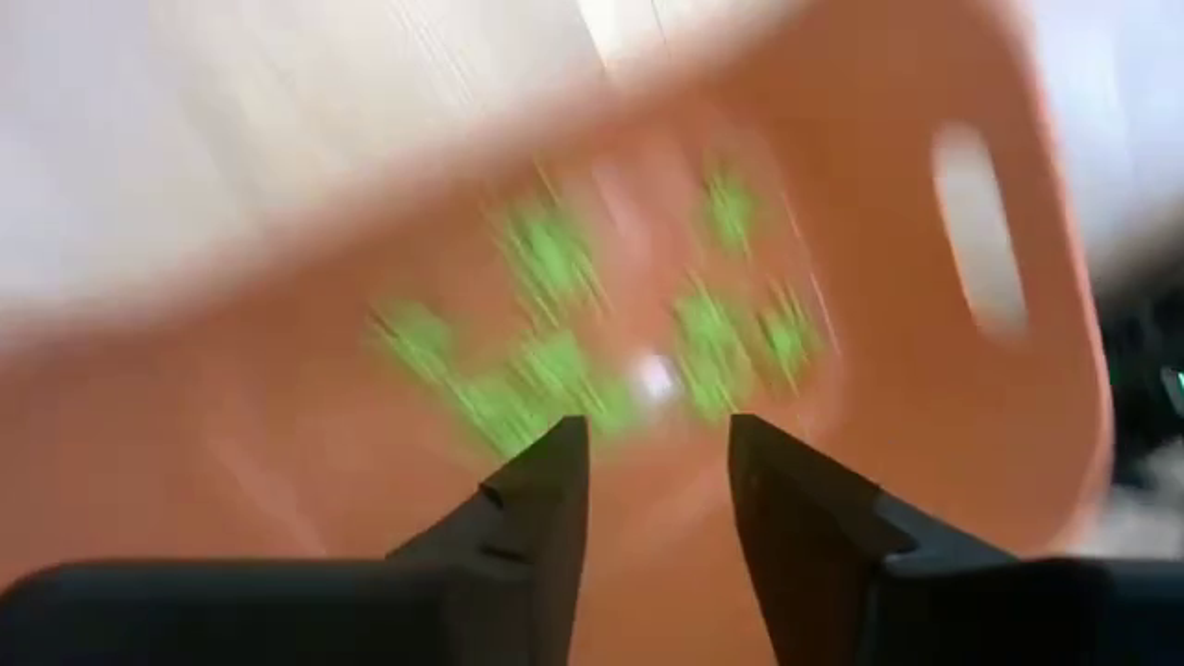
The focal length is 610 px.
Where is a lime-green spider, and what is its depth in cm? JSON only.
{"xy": [729, 197], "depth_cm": 20.2}
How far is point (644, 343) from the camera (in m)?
0.203
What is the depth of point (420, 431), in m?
0.191
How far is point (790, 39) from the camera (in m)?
0.191
